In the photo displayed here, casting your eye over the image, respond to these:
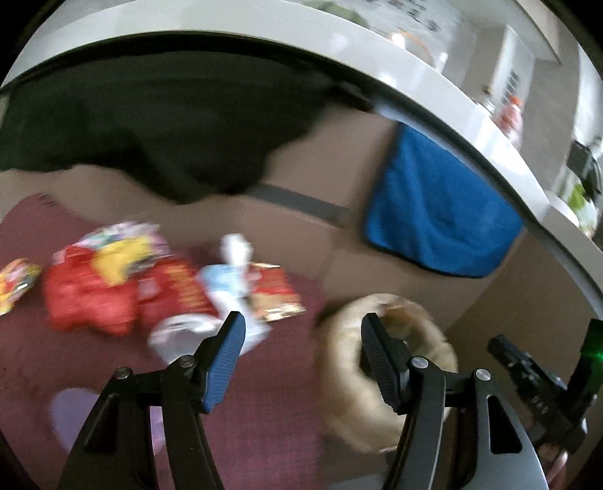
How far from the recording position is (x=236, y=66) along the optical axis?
0.518ft

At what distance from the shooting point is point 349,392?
22.3cm

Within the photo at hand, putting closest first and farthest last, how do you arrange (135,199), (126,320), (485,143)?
(126,320) < (485,143) < (135,199)

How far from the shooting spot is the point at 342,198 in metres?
0.277

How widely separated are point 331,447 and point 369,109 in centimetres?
40.6

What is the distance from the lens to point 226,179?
0.211m

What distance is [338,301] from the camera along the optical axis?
38.4cm

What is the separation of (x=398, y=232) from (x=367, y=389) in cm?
20.2

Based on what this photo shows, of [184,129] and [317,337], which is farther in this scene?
[317,337]

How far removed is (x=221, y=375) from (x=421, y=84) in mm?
287

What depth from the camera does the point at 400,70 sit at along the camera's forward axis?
0.162 meters

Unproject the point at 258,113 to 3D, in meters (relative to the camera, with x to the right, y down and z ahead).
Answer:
(-0.040, -0.128, 0.179)

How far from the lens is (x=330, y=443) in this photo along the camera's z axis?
22.6 centimetres

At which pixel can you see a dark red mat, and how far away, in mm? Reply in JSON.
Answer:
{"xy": [264, 415], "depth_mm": 173}

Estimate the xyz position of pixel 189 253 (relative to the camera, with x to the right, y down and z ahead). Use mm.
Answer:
(-158, -1, 295)

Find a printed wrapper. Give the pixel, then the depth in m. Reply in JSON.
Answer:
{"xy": [275, 294], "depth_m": 0.285}

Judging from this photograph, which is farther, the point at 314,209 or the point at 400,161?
the point at 314,209

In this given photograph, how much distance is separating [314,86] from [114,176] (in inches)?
10.88

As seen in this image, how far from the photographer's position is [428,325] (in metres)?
0.350
